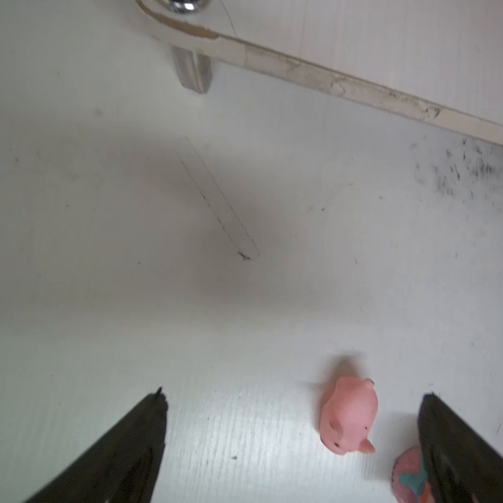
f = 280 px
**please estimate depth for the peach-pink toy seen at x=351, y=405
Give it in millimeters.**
175

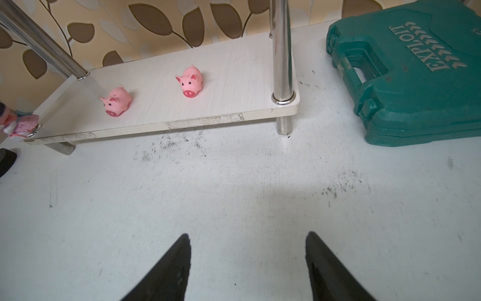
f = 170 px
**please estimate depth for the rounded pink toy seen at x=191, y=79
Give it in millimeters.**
263

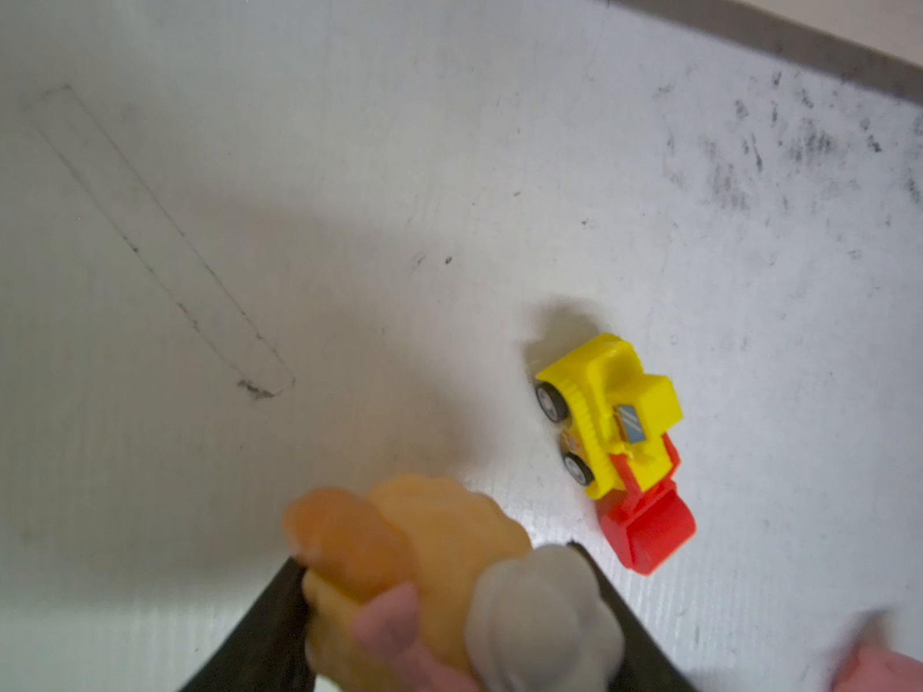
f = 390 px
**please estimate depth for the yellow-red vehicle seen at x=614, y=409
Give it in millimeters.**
109

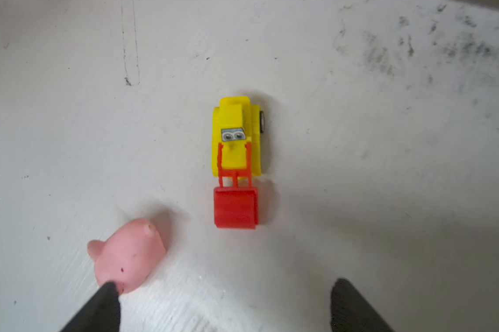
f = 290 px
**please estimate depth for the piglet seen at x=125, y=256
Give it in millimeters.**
169

